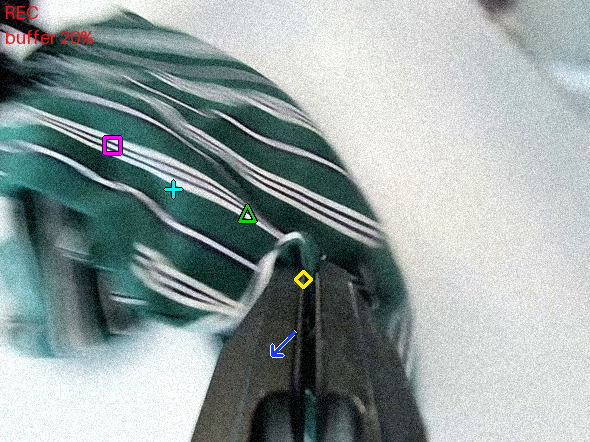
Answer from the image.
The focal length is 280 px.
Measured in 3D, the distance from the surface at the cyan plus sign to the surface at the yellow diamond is 70 mm.
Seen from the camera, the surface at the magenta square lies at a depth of 122 mm.
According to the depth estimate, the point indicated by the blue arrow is 55 mm from the camera.
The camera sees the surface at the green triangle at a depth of 104 mm.
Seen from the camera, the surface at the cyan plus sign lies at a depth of 109 mm.
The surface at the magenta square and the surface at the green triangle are 72 mm apart.
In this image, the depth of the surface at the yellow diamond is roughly 72 mm.
